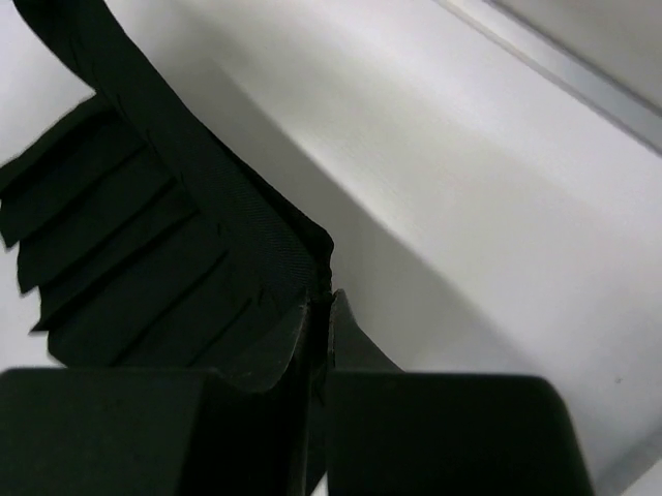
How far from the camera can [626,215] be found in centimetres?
28.8

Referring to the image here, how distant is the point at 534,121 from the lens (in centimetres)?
31.0

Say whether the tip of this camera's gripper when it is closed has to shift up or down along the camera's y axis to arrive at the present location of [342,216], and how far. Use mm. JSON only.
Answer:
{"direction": "up", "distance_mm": 43}

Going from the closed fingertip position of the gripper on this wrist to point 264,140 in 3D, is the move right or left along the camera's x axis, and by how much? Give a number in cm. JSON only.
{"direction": "left", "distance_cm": 6.3}

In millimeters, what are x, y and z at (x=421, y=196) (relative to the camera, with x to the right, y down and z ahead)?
(65, -39, 327)

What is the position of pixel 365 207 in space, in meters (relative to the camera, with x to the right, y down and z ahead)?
(0.021, -0.032, 0.339)

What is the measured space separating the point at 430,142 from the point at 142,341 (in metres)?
0.308

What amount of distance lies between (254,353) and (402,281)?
0.248 m

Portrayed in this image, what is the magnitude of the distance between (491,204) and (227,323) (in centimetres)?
23.9

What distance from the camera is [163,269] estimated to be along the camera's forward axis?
1.216 ft

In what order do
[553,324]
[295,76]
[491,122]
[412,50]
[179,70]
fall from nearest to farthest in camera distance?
[553,324], [491,122], [412,50], [295,76], [179,70]

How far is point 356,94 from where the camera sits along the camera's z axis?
34.9 centimetres

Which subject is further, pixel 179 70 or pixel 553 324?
pixel 179 70

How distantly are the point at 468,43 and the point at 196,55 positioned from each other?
256 millimetres

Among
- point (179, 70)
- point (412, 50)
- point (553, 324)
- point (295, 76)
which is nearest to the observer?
point (553, 324)

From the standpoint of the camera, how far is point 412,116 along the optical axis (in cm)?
33.5

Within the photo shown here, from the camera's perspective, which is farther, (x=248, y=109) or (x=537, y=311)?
(x=248, y=109)

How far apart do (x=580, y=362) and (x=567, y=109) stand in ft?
0.616

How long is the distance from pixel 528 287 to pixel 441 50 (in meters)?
0.204

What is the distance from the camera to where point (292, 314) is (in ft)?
0.375

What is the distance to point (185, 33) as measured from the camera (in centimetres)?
40.0

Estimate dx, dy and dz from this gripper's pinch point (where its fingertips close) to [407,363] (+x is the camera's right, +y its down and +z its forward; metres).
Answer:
(0.058, 0.074, 0.170)

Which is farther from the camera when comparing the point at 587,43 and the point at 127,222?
the point at 127,222

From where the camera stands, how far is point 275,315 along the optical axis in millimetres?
340

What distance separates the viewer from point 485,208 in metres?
0.314

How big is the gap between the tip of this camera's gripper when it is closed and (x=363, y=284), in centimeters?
18.7

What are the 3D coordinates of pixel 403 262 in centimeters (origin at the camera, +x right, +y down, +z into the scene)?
(5.1, 1.4, 32.7)
